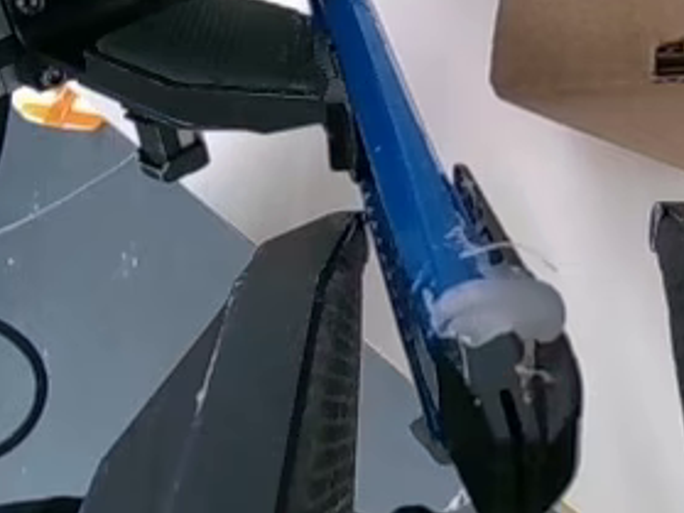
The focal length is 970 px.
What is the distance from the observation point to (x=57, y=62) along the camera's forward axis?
17.0 cm

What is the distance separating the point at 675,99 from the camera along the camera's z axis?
0.397ft

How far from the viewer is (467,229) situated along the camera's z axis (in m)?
0.102

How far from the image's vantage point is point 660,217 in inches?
3.71

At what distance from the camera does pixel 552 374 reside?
0.091 meters

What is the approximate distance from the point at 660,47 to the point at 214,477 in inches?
3.37

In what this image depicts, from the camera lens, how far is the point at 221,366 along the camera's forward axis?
0.072m

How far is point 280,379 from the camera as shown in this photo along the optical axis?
7.0cm

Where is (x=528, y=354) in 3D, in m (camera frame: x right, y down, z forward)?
(0.017, 0.009, 0.091)

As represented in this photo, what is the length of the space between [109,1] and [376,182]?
7.7 cm

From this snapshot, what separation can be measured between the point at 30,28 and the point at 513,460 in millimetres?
119

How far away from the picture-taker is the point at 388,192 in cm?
11.1

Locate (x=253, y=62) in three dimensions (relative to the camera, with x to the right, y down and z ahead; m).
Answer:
(-0.014, -0.032, 0.159)

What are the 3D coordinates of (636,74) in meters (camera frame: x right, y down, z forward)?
(0.039, -0.024, 0.125)

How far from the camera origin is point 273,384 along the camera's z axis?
70 millimetres

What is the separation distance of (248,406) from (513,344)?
0.103ft

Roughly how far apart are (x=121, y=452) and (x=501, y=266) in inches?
1.69
